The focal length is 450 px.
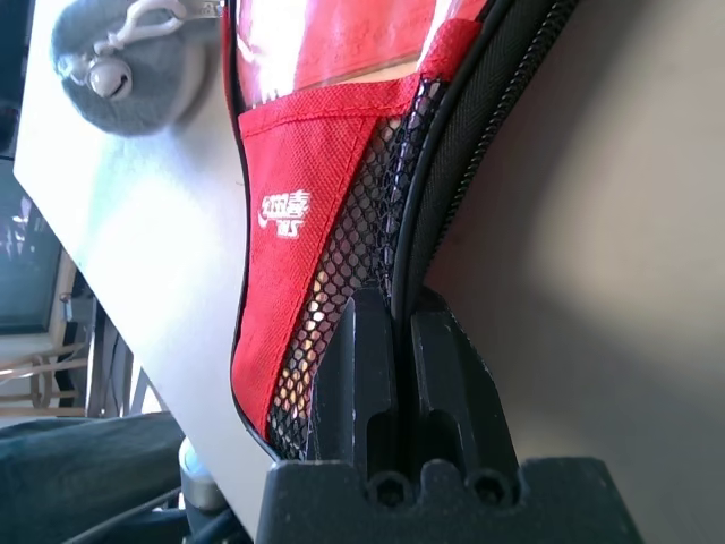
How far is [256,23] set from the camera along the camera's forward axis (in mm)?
177

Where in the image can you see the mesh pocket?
(339, 266)

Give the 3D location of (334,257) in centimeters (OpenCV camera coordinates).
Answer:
(-0.6, -0.4, 12.9)

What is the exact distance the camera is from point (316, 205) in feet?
0.434

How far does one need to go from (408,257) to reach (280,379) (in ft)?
0.202

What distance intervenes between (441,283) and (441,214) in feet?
0.133

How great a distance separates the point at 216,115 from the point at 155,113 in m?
0.041

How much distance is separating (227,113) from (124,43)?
0.198 feet

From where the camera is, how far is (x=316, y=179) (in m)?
0.133

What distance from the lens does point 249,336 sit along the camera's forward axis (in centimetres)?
15.7

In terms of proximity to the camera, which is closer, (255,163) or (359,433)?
(359,433)

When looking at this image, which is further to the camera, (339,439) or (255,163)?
(255,163)

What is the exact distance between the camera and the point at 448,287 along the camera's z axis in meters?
0.141

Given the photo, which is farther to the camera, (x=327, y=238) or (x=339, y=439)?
(x=327, y=238)

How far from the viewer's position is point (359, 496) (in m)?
0.054

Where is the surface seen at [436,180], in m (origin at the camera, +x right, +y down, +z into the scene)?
(0.019, -0.021, 0.103)

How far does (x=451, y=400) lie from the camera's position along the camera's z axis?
0.266 feet

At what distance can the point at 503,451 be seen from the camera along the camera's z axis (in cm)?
7.2
